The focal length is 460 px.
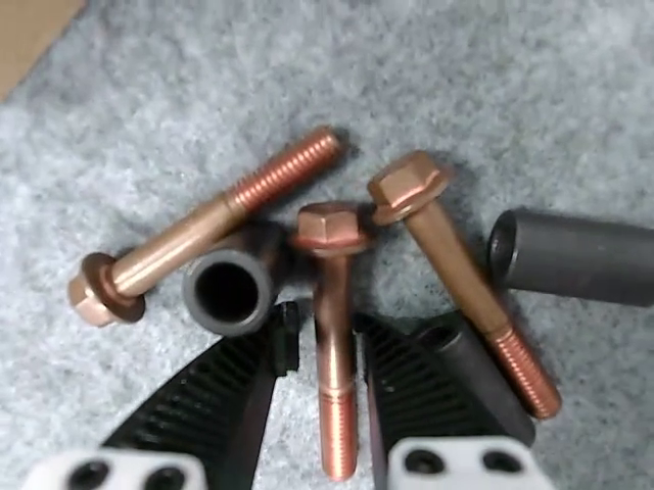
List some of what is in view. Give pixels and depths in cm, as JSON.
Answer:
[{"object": "slanted bolt", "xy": [203, 230], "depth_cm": 11.3}, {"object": "open sleeve", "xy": [226, 294], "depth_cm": 10.4}, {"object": "crossing bolt", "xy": [464, 290], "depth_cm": 11.2}, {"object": "dark sleeve", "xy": [572, 255], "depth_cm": 10.4}, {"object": "chosen bolt", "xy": [334, 358], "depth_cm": 11.7}]

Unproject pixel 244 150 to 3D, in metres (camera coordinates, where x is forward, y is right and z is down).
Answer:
(0.115, -0.017, -0.022)

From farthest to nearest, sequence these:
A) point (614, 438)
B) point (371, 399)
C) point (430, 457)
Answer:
1. point (614, 438)
2. point (371, 399)
3. point (430, 457)

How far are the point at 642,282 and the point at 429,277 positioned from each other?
1.82 inches

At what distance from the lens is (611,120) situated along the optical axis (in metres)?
0.11

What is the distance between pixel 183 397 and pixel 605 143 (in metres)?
0.11

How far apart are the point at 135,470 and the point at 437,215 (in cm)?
7.8

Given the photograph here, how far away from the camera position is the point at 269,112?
0.368ft

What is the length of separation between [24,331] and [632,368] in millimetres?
166

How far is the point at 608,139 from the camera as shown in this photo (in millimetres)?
107

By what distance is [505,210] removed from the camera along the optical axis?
4.40 inches

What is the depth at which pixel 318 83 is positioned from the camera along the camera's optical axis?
110 millimetres

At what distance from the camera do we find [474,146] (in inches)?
4.34

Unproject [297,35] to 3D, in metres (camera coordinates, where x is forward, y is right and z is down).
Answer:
(0.107, -0.004, -0.047)

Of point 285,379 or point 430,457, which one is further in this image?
point 285,379

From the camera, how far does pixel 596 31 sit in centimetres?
10.2

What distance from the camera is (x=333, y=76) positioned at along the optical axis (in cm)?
10.9

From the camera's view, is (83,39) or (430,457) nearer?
(430,457)
